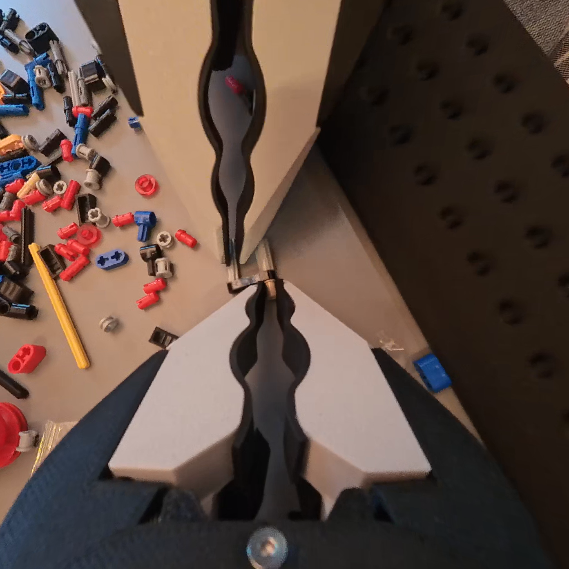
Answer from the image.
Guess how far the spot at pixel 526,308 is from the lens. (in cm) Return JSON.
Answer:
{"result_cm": 13}
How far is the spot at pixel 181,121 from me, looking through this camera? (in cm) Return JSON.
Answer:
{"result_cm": 11}
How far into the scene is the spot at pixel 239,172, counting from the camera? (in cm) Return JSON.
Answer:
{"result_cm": 17}
